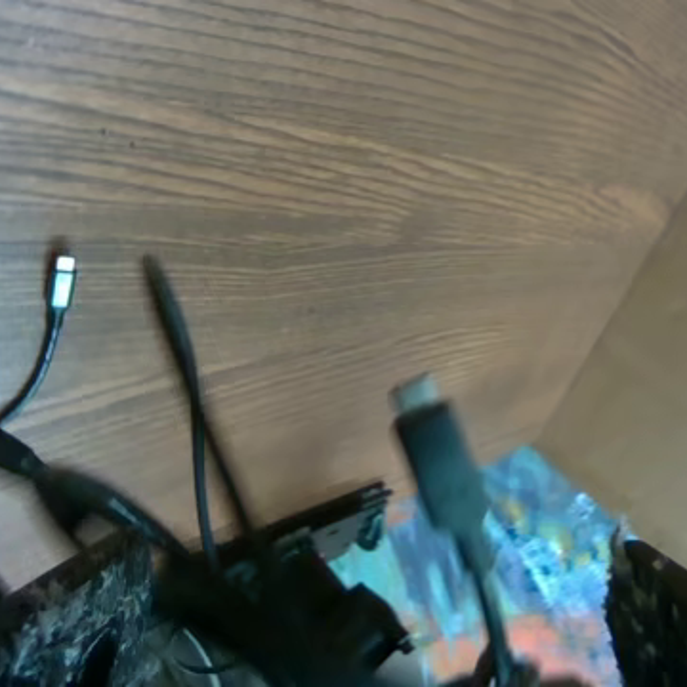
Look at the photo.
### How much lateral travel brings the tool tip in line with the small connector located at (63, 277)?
Left: 6.3 inches

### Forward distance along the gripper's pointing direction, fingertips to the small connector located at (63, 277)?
8.5 inches

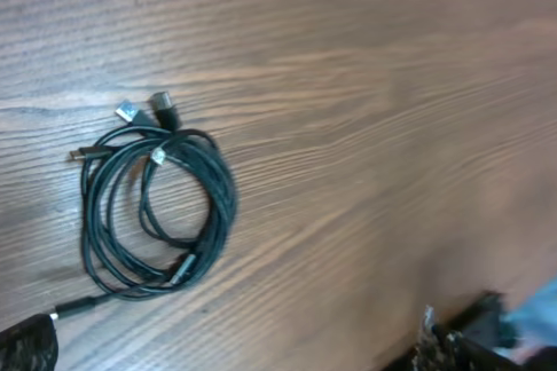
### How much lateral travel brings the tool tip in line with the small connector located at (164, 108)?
Left: 2.5 inches

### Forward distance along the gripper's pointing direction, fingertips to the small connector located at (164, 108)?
9.1 inches

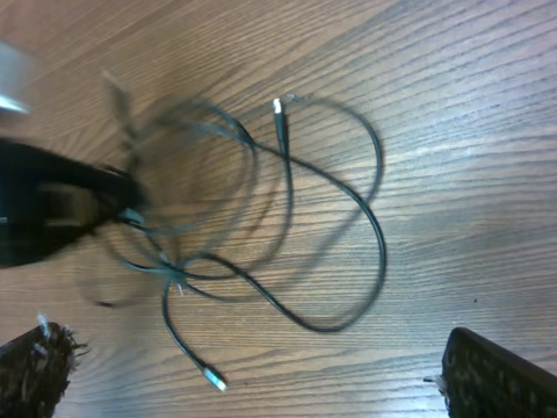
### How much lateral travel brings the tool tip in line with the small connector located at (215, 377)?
Left: 2.1 inches

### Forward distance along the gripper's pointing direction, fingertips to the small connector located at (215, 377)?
8.8 inches

